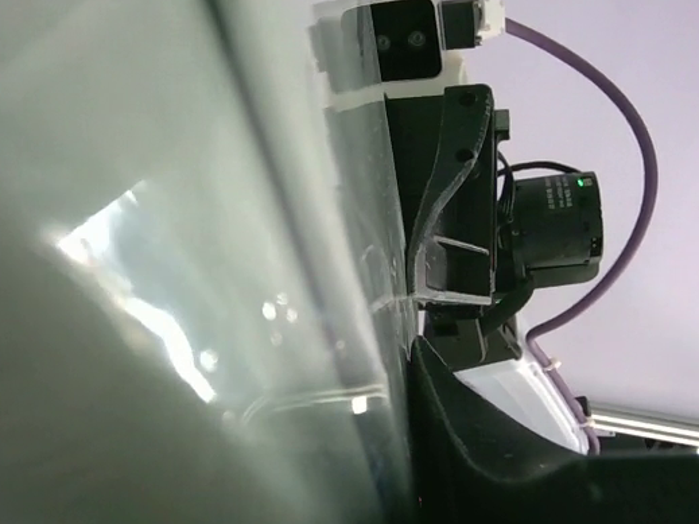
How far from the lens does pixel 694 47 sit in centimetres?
57.7

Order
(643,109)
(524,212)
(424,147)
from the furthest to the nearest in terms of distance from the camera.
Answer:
(643,109) > (524,212) > (424,147)

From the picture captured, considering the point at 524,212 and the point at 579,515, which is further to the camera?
the point at 524,212

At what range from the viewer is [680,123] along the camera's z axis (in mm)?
619

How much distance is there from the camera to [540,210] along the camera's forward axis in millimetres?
297

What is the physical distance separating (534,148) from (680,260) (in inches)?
10.54

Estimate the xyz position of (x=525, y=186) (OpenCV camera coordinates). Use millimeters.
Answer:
(104, -44, 305)

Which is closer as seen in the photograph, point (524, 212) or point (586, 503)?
point (586, 503)

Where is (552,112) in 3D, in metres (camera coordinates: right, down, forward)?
(0.252, -0.185, 0.640)

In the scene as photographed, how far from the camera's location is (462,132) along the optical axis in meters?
0.227

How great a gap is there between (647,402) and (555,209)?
704mm

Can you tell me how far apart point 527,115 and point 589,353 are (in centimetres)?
39.6

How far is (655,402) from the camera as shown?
2.726 feet

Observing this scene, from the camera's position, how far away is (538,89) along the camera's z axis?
0.630 m

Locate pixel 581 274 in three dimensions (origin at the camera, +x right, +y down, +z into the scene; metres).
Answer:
(0.139, 0.007, 0.308)

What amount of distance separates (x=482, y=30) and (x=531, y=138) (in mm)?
420

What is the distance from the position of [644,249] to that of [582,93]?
24.1 cm

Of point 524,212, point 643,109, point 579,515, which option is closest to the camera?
point 579,515

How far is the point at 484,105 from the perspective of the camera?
0.764 ft

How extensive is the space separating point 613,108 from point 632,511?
699 mm

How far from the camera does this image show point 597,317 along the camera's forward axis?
2.537ft

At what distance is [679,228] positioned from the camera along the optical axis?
0.683 metres
